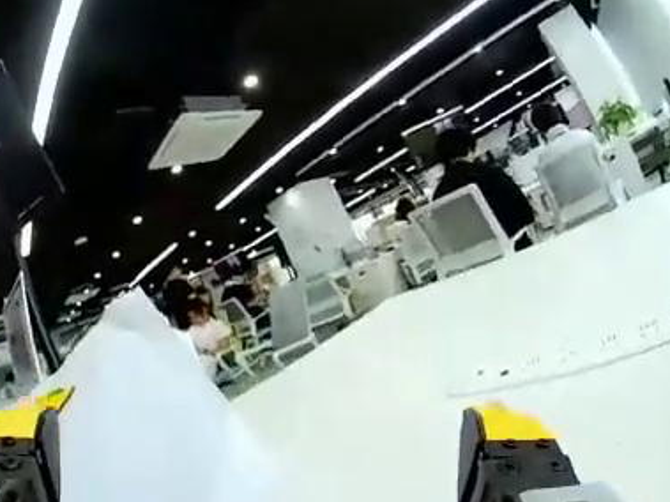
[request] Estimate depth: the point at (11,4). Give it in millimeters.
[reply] About 1144mm.
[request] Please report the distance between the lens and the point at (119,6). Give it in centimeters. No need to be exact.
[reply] About 173cm.
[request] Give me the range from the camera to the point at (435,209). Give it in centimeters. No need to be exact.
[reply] About 189cm.
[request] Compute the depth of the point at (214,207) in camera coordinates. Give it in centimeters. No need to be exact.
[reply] About 508cm.
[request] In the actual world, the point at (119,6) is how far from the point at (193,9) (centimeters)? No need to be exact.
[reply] About 57cm.
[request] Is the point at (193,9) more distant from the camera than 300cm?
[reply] No.
